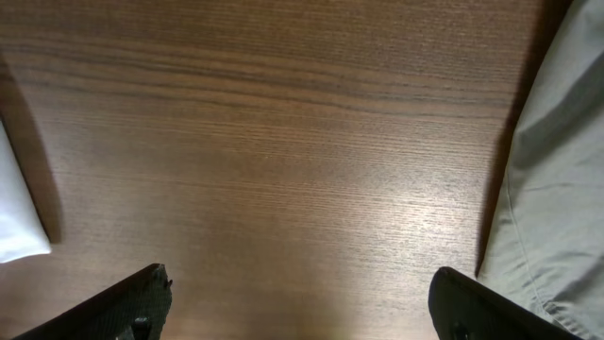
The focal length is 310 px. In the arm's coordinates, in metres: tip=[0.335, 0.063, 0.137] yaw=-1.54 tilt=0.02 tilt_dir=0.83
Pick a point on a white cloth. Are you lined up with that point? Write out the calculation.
White cloth: pixel (24, 240)
Where the gripper would land: (303, 136)
Error right in the picture ≈ -0.257 m
Error up in the picture ≈ -0.103 m
Picture right, in the arm's axes = (cos(yaw), sin(yaw)) = (cos(-1.54), sin(-1.54)) = (0.031, -1.000)
Picture up, in the arm's axes = (-sin(yaw), cos(yaw)) = (1.000, 0.031)
Move = error right · picture right + error up · picture up = -0.257 · (0.031, -1.000) + (-0.103) · (1.000, 0.031) = (-0.111, 0.254) m
Target = tip + move = (0.335, 0.063) + (-0.111, 0.254) = (0.224, 0.317) m
Length of the move = √((-0.111)² + 0.254²) = 0.277 m
Lined up (within 0.02 m)? 0.277 ≥ 0.02, so no
